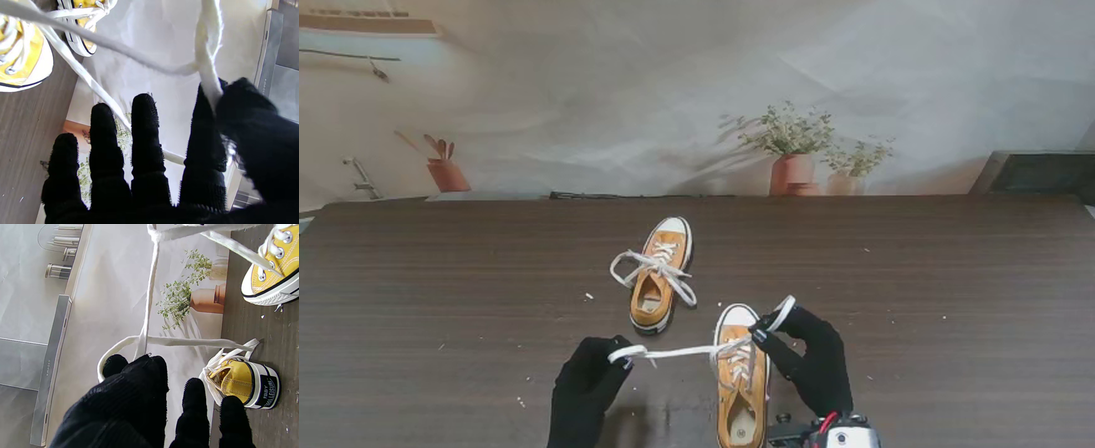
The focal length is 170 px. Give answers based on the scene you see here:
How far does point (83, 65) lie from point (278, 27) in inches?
26.63

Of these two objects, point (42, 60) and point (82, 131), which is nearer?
point (42, 60)

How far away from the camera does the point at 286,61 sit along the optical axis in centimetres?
65.7

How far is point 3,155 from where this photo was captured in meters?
0.242

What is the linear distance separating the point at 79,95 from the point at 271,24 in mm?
682

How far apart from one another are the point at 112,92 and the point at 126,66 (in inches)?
3.53

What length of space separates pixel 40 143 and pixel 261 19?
30.28 inches

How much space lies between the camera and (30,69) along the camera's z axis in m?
0.165

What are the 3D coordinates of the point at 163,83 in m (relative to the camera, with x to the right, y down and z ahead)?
(0.043, -0.088, 0.542)

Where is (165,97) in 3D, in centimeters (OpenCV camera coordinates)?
(5.0, -4.5, 54.5)

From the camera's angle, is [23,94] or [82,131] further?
[82,131]

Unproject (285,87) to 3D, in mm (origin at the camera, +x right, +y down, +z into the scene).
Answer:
(492, -89, 658)

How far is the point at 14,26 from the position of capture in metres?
0.125

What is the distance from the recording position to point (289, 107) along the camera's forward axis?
66.8 cm

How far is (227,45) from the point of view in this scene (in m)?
0.579

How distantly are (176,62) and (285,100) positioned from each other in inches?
17.34

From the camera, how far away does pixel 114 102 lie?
51.0cm

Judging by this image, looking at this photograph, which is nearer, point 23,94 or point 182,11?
point 23,94

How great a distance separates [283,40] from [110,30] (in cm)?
61.6

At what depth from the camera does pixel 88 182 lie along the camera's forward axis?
484 mm

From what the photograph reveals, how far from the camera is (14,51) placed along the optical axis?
13.5 cm
